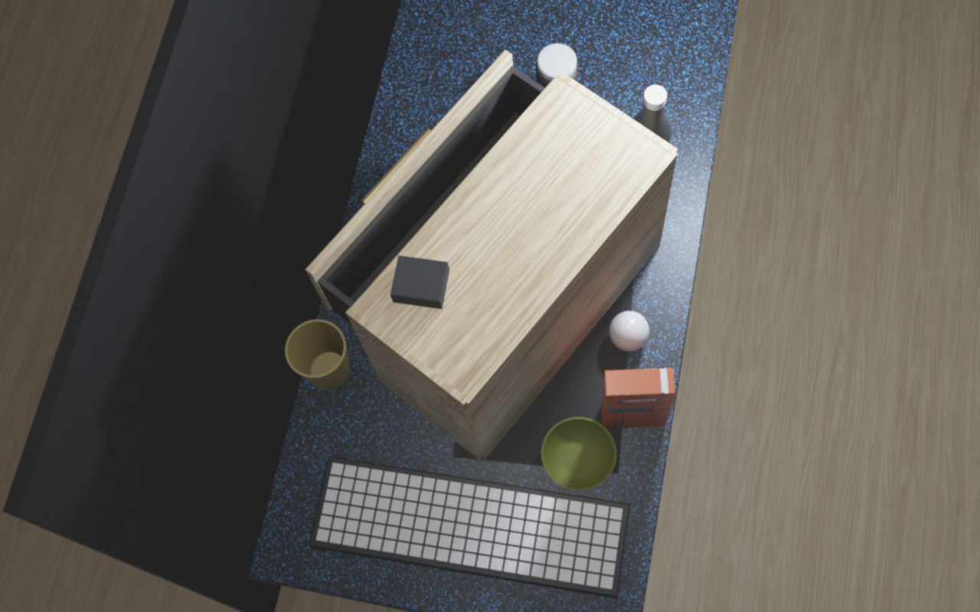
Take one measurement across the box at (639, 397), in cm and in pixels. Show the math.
Physical size: about 9.3 cm
Edges: (602, 399), (673, 397)
Apparent size = sqrt((673 - 602)^2 + (399 - 397)^2) = 71 px
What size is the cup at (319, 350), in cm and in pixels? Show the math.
Physical size: about 9.7 cm
Edges: (292, 333), (348, 370)
Apparent size = sqrt((348 - 292)^2 + (370 - 333)^2) = 67 px
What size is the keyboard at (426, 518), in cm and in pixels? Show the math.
Physical size: about 43.3 cm
Edges: (318, 500), (623, 551)
Apparent size = sqrt((623 - 318)^2 + (551 - 500)^2) = 309 px
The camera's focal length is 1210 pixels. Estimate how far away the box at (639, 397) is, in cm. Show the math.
Distance from the camera = focal length * physical size / apparent size = 1210 * 9.3 / 71 = 158.5 cm
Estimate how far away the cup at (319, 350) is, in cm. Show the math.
Distance from the camera = focal length * physical size / apparent size = 1210 * 9.7 / 67 = 175.2 cm
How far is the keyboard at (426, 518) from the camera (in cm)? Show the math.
Distance from the camera = focal length * physical size / apparent size = 1210 * 43.3 / 309 = 169.6 cm
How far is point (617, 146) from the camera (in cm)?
155.1
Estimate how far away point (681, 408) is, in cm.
268.9
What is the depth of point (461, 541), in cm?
167.6
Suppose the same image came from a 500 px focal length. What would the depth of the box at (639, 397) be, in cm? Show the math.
Distance from the camera = focal length * physical size / apparent size = 500 * 9.3 / 71 = 65.5 cm
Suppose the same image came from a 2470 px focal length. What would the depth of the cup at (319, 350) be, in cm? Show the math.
Distance from the camera = focal length * physical size / apparent size = 2470 * 9.7 / 67 = 357.6 cm
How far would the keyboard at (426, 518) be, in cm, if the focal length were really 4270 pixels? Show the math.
Distance from the camera = focal length * physical size / apparent size = 4270 * 43.3 / 309 = 598.4 cm
